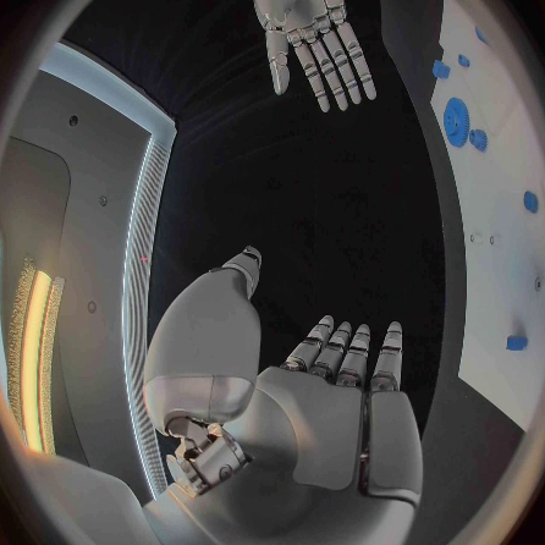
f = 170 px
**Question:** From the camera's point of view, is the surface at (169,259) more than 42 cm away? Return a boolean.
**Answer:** true

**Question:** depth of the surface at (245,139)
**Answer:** 76.7 cm

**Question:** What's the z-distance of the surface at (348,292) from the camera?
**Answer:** 52.6 cm

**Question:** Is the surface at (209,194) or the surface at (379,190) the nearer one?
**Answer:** the surface at (379,190)

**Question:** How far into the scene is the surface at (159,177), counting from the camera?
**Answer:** 109.7 cm

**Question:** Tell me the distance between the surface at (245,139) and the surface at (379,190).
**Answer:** 67.8 cm

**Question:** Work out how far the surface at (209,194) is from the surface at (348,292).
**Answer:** 80.4 cm

